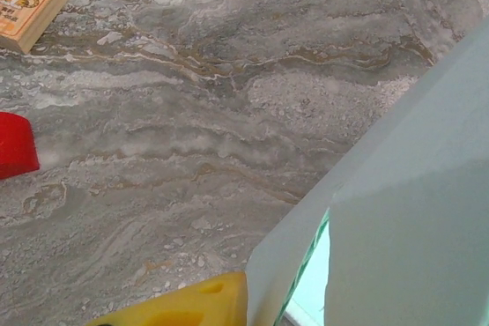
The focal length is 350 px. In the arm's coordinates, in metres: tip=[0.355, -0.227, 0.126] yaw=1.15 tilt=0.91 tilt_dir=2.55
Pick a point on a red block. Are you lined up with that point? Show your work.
Red block: at (13, 145)
Spot straight below the gripper: (291, 291)
Gap right in the image ≈ -0.131 m
Gap up in the image ≈ 0.077 m
Image right, in the arm's axes = (cos(yaw), sin(yaw)) = (cos(1.15), sin(1.15)) = (0.408, 0.913)
Image up, in the arm's axes = (-sin(yaw), cos(yaw)) = (-0.913, 0.408)
Move = gap right × image right + gap up × image up = -0.131 × (0.408, 0.913) + 0.077 × (-0.913, 0.408) = (-0.124, -0.088) m
New position = tip + move = (0.355, -0.227) + (-0.124, -0.088) = (0.231, -0.315) m
Length of the move = √((-0.124)² + (-0.088)²) = 0.152 m
Lined up (within 0.02 m)? 0.152 ≥ 0.02, so no
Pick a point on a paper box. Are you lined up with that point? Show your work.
Paper box: at (423, 214)
Spot straight below the gripper: (291, 291)
Gap right in the image ≈ 0.012 m
Gap up in the image ≈ 0.008 m
Image right, in the arm's axes = (cos(yaw), sin(yaw)) = (cos(1.15), sin(1.15)) = (0.408, 0.913)
Image up, in the arm's axes = (-sin(yaw), cos(yaw)) = (-0.913, 0.408)
Move = gap right × image right + gap up × image up = 0.012 × (0.408, 0.913) + 0.008 × (-0.913, 0.408) = (-0.002, 0.014) m
New position = tip + move = (0.355, -0.227) + (-0.002, 0.014) = (0.353, -0.213) m
Length of the move = √((-0.002)² + 0.014²) = 0.014 m
Lined up (within 0.02 m)? 0.014 < 0.02, so yes
